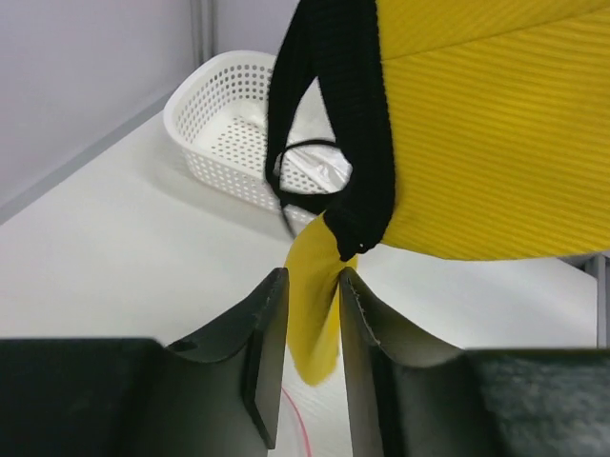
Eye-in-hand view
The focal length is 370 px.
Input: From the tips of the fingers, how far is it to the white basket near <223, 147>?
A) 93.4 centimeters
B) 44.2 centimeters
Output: B) 44.2 centimeters
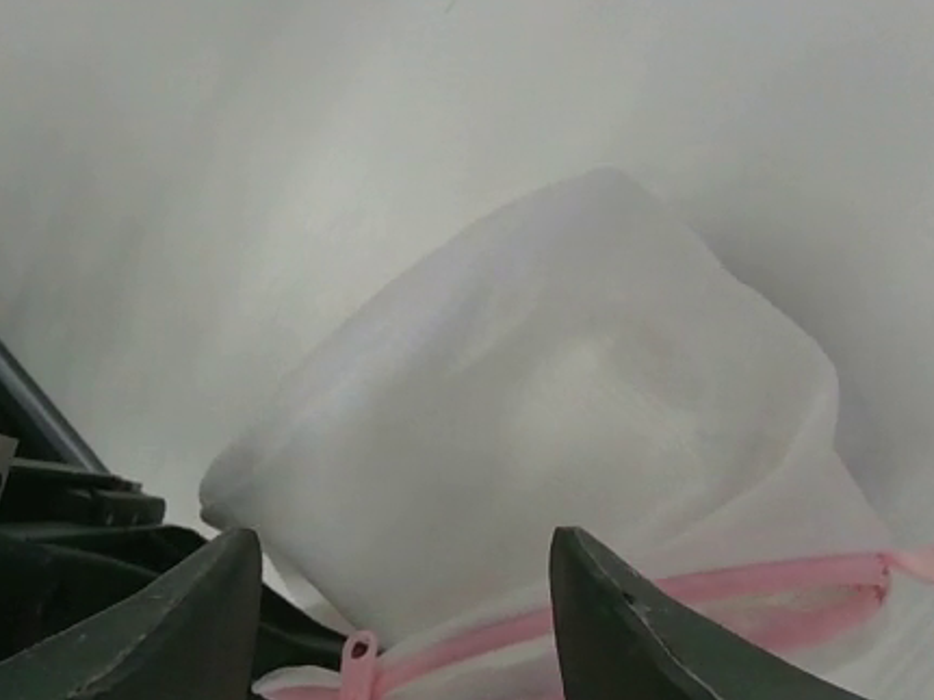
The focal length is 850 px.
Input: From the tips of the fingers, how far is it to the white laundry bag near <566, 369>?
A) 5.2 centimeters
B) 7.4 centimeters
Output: B) 7.4 centimeters
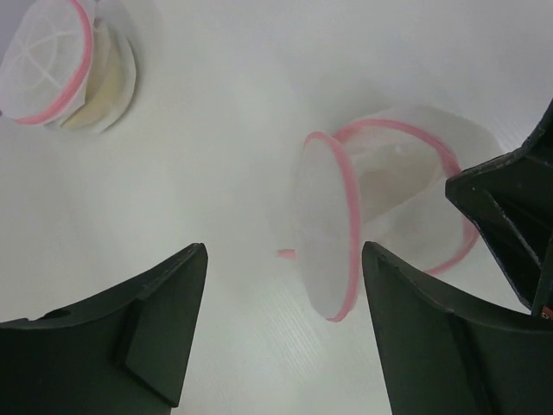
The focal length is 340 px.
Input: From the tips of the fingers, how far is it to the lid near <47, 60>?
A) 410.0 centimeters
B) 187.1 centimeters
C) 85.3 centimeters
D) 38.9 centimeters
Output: D) 38.9 centimeters
